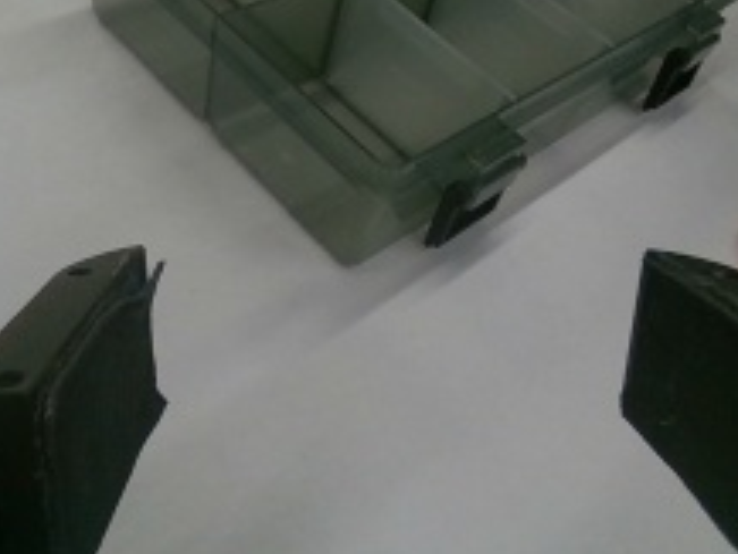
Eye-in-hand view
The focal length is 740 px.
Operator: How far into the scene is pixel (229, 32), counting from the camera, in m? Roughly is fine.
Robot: 0.18 m
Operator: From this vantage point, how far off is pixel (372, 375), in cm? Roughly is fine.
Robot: 18 cm
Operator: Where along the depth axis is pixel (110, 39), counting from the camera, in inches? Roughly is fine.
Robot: 9 in
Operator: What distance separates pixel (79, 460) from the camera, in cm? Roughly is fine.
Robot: 7 cm
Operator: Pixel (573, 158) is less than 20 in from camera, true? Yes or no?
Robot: yes
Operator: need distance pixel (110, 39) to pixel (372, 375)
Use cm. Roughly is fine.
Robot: 14 cm
